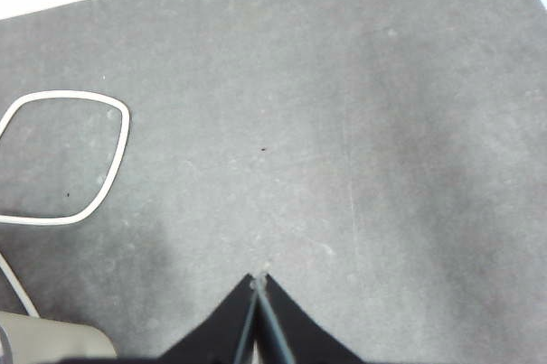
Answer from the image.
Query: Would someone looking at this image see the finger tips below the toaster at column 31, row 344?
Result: No.
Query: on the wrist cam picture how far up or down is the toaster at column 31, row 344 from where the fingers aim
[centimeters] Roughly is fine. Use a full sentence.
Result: In the eye-in-hand camera, the up/down gap between the gripper's aim and the toaster at column 31, row 344 is 10 cm down.
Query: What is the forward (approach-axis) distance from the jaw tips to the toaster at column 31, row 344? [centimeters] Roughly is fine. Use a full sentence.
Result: Depth-wise, along the approach, the toaster at column 31, row 344 lies in front of the fingers by 9 cm.
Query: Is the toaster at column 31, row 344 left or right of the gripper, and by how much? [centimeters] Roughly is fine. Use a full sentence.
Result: In the left-right direction, the toaster at column 31, row 344 is displaced from the claw by 15 cm to the left.
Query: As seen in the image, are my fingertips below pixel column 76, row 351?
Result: No.
